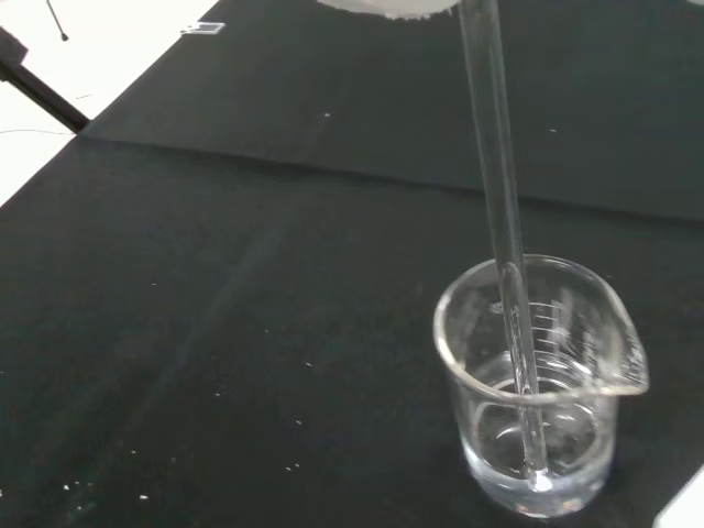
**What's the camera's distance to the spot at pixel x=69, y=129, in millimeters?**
That's 626 millimeters.

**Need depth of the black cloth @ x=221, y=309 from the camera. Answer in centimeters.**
Depth: 41.8 centimeters.

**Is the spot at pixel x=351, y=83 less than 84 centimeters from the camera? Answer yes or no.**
yes

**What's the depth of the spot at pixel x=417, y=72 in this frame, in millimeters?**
Looks like 556 millimeters.

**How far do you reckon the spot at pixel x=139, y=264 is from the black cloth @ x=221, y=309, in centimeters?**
roughly 8.4 centimeters

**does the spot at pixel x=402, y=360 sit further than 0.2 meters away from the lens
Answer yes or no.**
yes

